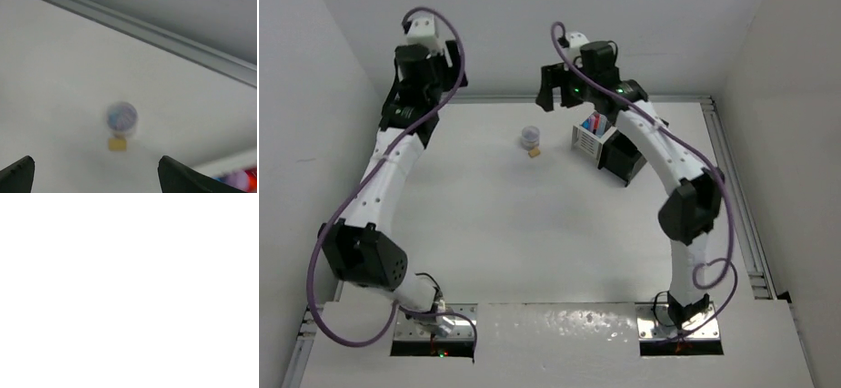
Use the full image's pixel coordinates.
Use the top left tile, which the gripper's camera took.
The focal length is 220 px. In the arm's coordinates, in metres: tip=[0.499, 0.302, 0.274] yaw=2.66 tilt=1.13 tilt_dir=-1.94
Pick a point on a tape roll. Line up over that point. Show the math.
Tape roll: pixel (122, 117)
Spot straight below the gripper: (131, 178)
Offset right in the image ≈ -0.008 m
Offset up in the image ≈ 0.109 m
Image right, in the arm's axes = (cos(yaw), sin(yaw)) = (cos(2.66), sin(2.66)) = (-0.886, 0.463)
Image up, in the arm's axes = (-sin(yaw), cos(yaw)) = (-0.463, -0.886)
Move = offset right × image right + offset up × image up = -0.008 × (-0.886, 0.463) + 0.109 × (-0.463, -0.886) = (-0.043, -0.100) m
Goal = tip + move = (0.499, 0.302) + (-0.043, -0.100) = (0.456, 0.202) m
Length of the move = √((-0.043)² + (-0.100)²) = 0.109 m
Lined up before moving (within 0.02 m)? 0.109 ≥ 0.02, so no
